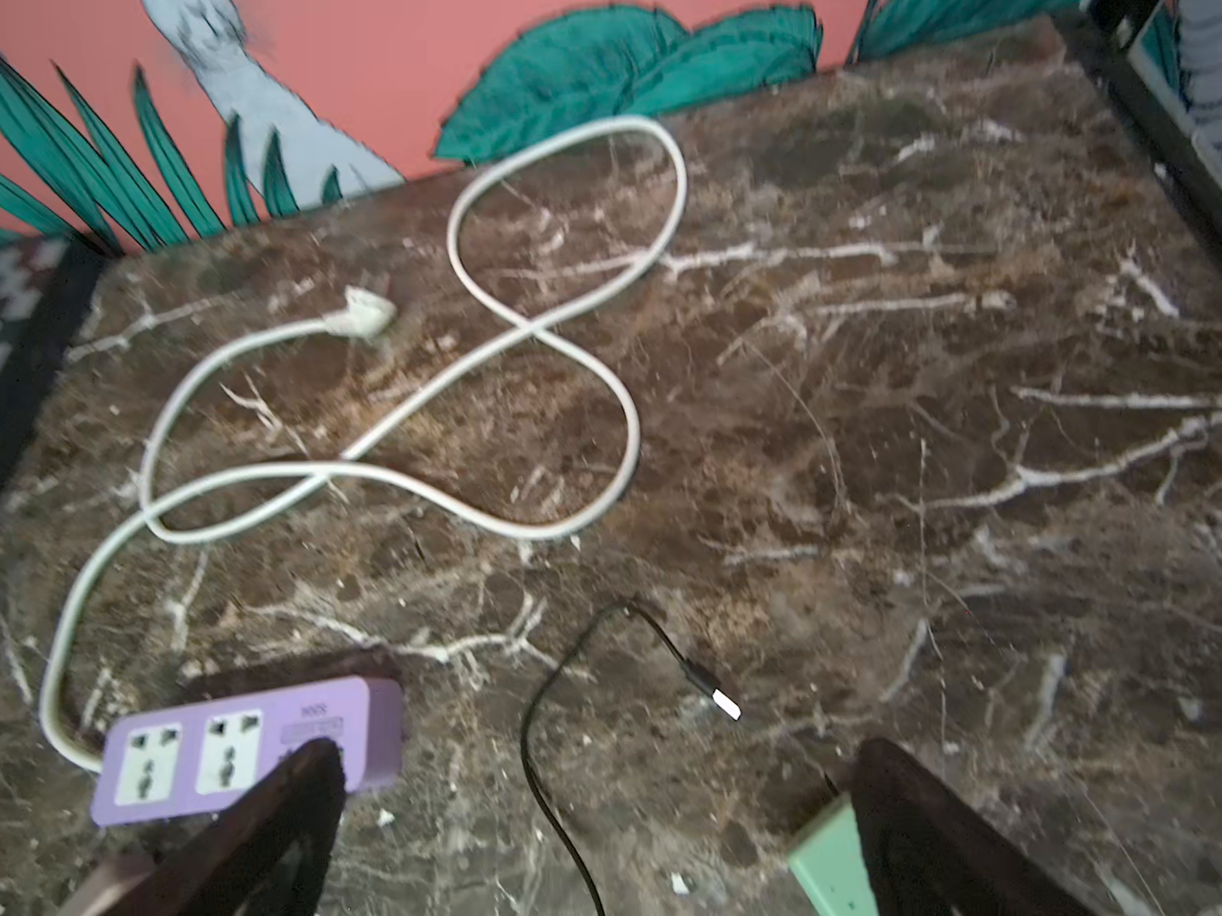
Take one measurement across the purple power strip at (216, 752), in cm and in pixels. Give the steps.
Physical size ≈ 16.3 cm
Edge pixels: (103, 769), (400, 727)
Apparent size = √((400 − 103)² + (769 − 727)²) = 300 px
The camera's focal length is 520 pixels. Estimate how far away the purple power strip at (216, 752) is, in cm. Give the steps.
Depth = focal length × physical size / apparent size = 520 × 16.3 / 300 = 28.3 cm
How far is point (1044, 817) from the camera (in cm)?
21.4
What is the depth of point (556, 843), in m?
0.247
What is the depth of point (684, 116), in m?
0.417
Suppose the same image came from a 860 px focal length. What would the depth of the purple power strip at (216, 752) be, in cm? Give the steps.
Depth = focal length × physical size / apparent size = 860 × 16.3 / 300 = 46.7 cm
